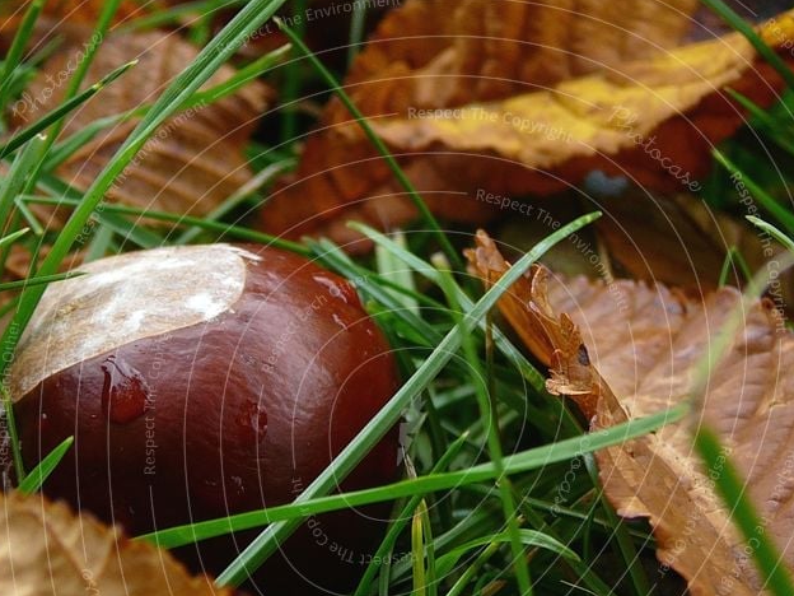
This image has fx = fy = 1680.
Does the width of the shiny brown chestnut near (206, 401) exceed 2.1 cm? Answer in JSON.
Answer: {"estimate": true}
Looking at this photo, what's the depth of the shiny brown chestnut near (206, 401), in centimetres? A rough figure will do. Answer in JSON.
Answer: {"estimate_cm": 13}
